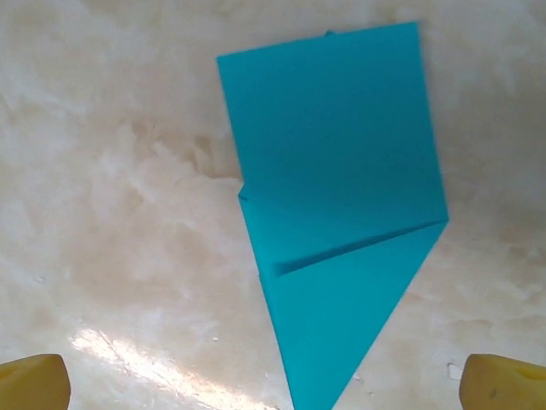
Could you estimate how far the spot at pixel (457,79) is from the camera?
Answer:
It's 20.6 centimeters away.
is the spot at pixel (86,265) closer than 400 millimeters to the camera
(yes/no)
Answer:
yes
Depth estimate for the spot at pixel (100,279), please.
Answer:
21.8 centimeters or so.
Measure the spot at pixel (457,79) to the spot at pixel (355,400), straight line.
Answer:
Roughly 17.1 centimeters.
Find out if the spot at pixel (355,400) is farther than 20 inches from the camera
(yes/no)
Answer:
no
